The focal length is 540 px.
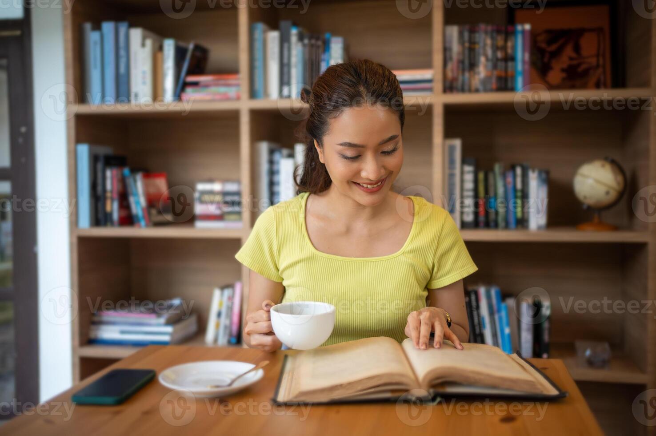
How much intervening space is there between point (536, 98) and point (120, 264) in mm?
1882

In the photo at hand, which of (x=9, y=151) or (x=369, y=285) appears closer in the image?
(x=369, y=285)

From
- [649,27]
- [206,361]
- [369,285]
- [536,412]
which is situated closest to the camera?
[536,412]

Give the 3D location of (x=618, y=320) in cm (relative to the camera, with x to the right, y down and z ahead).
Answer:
(116, 41, 214)

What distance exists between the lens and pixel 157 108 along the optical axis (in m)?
2.05

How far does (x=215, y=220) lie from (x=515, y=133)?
4.15 ft

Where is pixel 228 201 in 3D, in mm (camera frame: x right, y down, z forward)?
(-393, -64, 2117)

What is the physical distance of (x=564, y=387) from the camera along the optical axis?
867mm

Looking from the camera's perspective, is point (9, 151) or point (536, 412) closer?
point (536, 412)

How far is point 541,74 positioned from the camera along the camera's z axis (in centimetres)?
205

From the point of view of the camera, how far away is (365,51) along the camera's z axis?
2.26 m

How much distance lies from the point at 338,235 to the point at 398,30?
3.84 ft

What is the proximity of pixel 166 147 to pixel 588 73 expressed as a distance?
1.80 meters

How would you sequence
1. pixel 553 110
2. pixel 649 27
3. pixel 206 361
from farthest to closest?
1. pixel 553 110
2. pixel 649 27
3. pixel 206 361

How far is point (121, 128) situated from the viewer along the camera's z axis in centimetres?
244

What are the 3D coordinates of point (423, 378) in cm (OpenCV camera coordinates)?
(14, 24, 80)

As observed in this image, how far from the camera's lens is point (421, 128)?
7.38 feet

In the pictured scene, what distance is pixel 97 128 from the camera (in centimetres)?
227

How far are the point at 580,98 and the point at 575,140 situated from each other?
14.1 inches

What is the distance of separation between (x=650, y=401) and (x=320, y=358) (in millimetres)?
1503

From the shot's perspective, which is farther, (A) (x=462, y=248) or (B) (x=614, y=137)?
(B) (x=614, y=137)

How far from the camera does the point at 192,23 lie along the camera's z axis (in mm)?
2396

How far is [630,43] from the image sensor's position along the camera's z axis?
199 centimetres
